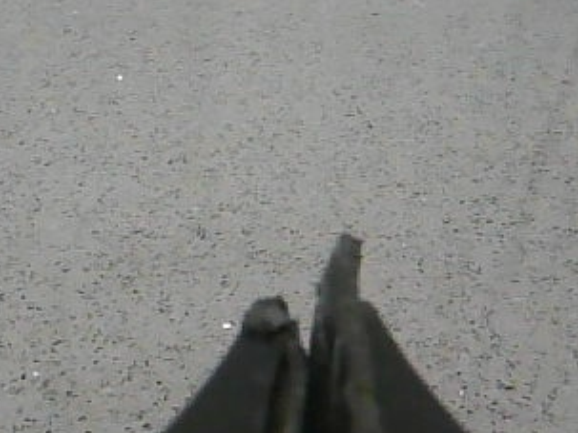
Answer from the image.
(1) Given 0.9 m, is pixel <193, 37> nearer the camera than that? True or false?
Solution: True.
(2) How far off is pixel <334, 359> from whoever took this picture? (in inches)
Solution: 4.2 in.
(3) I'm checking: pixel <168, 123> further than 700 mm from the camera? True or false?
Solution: False.
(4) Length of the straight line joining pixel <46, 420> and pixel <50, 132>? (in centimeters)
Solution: 20.1 cm.
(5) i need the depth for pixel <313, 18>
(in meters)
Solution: 0.615 m.
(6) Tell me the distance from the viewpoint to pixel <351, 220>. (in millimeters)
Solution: 429 mm.
